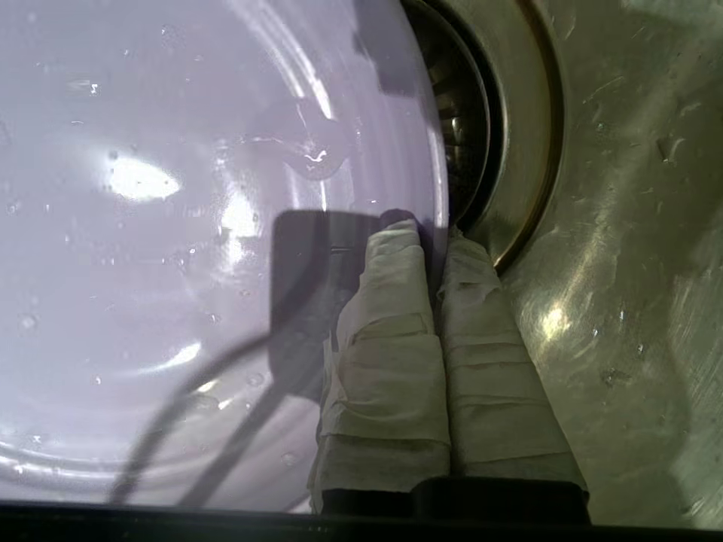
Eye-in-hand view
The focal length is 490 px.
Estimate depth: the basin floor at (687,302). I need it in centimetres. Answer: Estimated at 14.7cm.
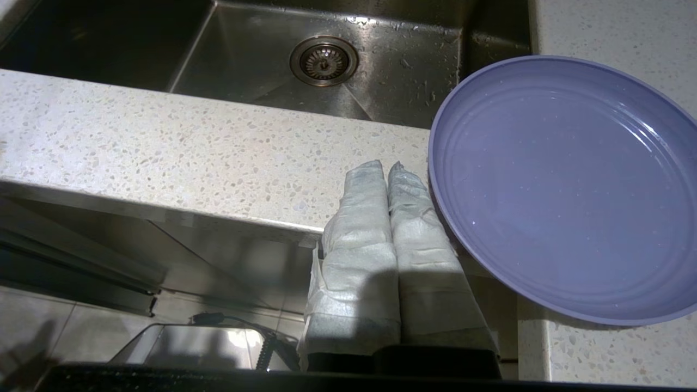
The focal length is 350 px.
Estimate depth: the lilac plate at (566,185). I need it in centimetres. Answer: Estimated at 24.8cm.
